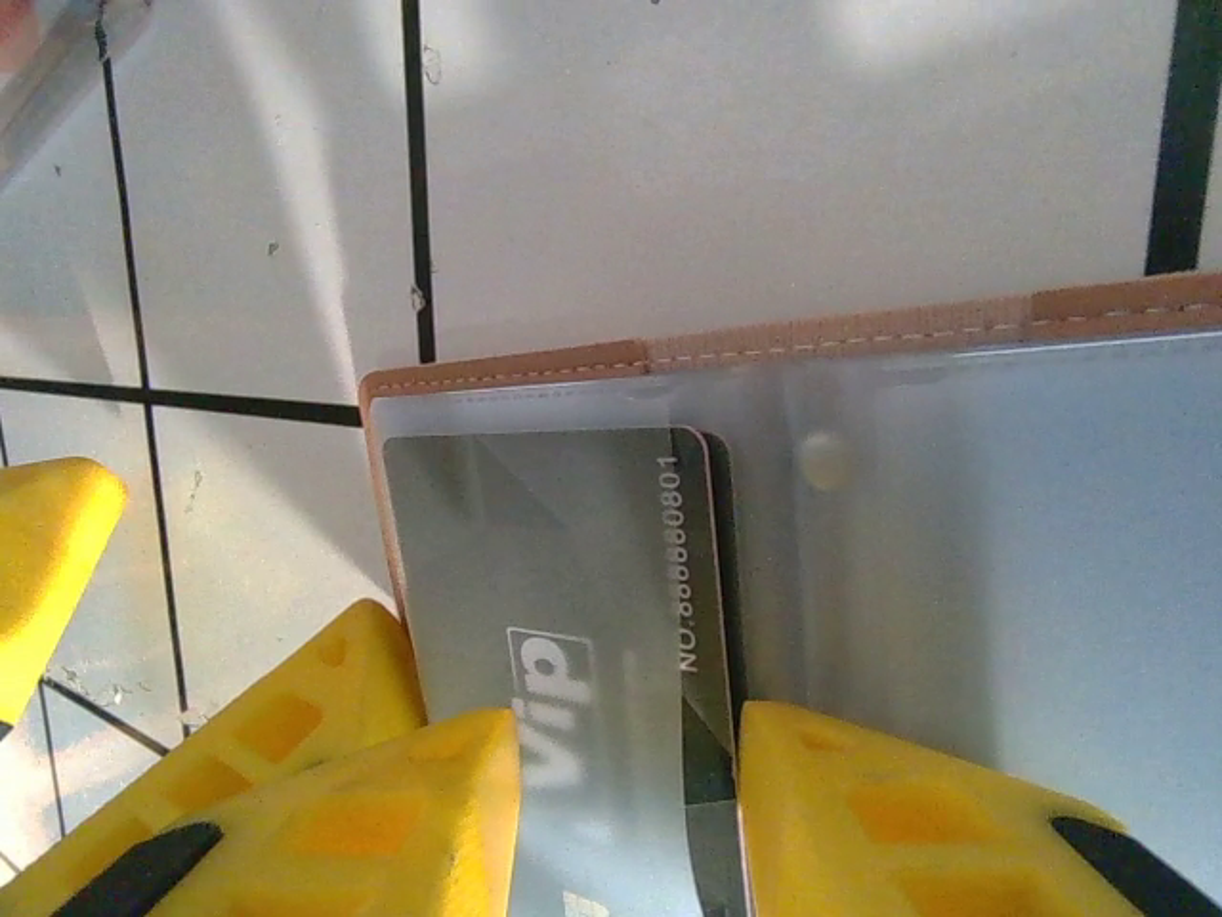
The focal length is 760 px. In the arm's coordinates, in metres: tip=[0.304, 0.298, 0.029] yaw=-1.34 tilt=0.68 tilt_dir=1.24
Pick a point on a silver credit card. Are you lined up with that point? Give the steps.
Silver credit card: at (554, 554)
Where the gripper would land if lowered vertically: (652, 726)
Gap right in the picture ≈ -0.013 m
Gap up in the picture ≈ 0.022 m
Picture right, in the arm's axes = (cos(yaw), sin(yaw)) = (cos(-1.34), sin(-1.34)) = (0.229, -0.973)
Picture up, in the arm's axes = (-sin(yaw), cos(yaw)) = (0.973, 0.229)
Move = gap right × picture right + gap up × picture up = -0.013 × (0.229, -0.973) + 0.022 × (0.973, 0.229) = (0.018, 0.018) m
New position = tip + move = (0.304, 0.298) + (0.018, 0.018) = (0.322, 0.316) m
Length of the move = √(0.018² + 0.018²) = 0.025 m
Lined up (within 0.02 m)? 0.025 ≥ 0.02, so no
